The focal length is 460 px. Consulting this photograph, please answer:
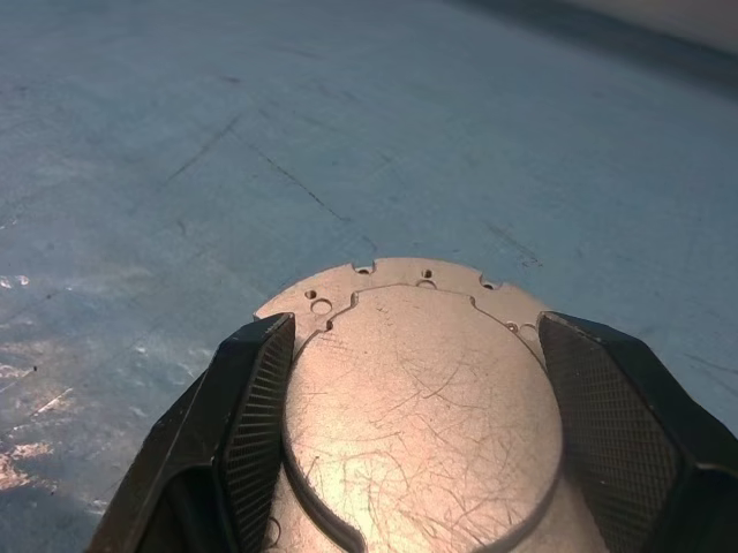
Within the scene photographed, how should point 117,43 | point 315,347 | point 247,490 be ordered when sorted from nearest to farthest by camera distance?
1. point 247,490
2. point 315,347
3. point 117,43

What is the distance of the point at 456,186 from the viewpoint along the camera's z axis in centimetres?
20.5

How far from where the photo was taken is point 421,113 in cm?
24.6

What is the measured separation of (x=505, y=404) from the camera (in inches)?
3.55

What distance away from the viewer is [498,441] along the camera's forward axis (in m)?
0.09

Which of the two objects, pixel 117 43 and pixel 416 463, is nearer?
pixel 416 463

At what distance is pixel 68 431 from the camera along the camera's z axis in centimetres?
11.3

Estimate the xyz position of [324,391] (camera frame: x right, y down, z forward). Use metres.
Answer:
(-0.009, 0.024, 0.092)

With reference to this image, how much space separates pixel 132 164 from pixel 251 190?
0.177 ft

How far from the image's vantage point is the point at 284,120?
0.23 m

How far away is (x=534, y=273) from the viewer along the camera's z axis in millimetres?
172

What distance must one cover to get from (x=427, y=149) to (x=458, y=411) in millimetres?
162

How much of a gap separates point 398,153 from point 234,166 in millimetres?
77

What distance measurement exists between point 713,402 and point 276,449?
0.14 meters

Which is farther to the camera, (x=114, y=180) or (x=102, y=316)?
(x=114, y=180)

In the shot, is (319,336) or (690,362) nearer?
(319,336)

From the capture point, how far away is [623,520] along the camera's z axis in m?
0.07

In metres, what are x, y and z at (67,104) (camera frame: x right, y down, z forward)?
(-0.143, -0.082, 0.212)

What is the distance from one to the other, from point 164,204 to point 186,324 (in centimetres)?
6.0

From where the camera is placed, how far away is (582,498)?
0.271ft

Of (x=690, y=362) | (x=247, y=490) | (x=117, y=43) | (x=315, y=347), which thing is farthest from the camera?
(x=117, y=43)

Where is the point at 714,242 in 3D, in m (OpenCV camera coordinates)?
(0.154, -0.015, 0.198)

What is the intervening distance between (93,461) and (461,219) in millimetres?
151
